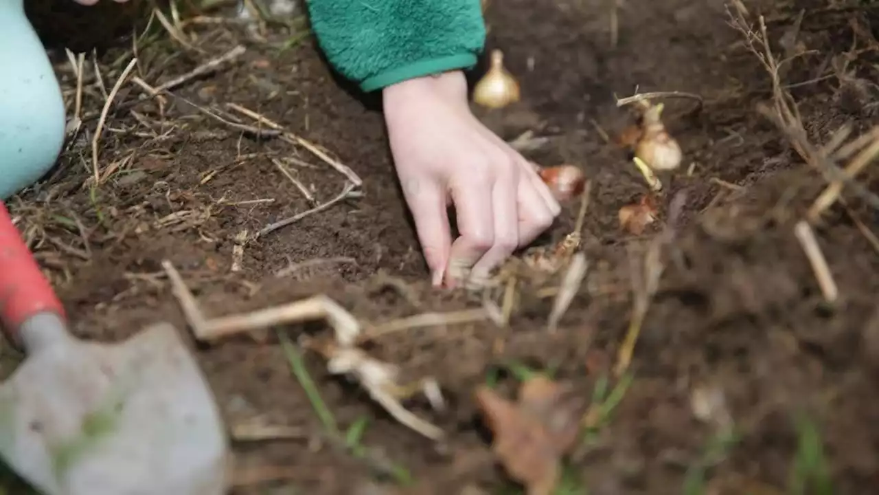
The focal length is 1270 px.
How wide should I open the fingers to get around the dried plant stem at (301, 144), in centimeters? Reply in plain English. Maybe 0.6 cm.
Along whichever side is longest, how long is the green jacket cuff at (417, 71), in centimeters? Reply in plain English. About 8.5 cm.
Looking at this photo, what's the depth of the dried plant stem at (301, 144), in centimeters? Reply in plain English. The dried plant stem at (301, 144) sits about 90.9 cm away.
